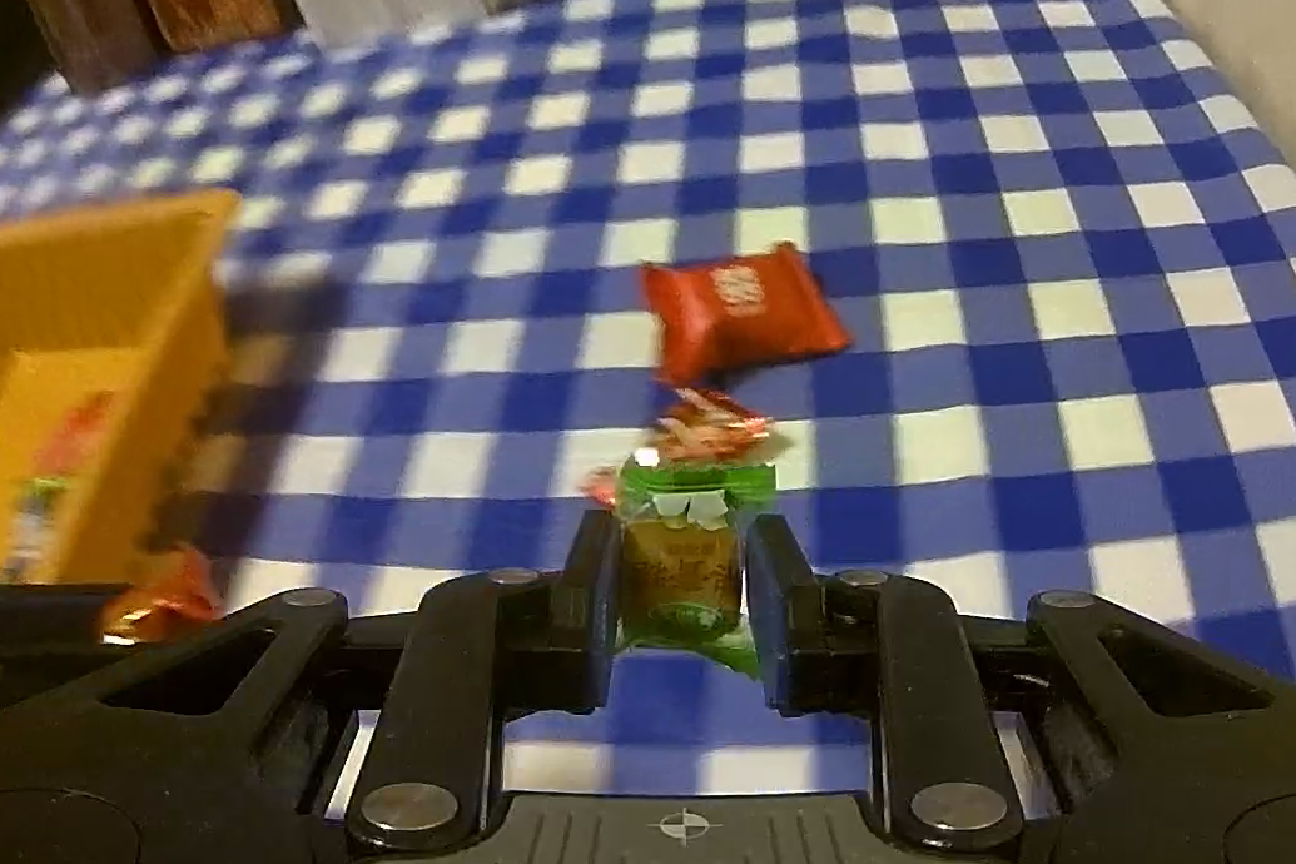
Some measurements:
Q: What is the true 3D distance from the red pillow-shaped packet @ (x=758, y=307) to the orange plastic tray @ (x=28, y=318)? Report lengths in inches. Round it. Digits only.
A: 14
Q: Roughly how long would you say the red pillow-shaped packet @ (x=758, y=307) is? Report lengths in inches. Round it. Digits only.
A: 2
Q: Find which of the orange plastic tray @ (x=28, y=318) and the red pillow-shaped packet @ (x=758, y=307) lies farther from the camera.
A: orange plastic tray
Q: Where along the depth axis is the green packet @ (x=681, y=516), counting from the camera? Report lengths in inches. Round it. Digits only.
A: 6
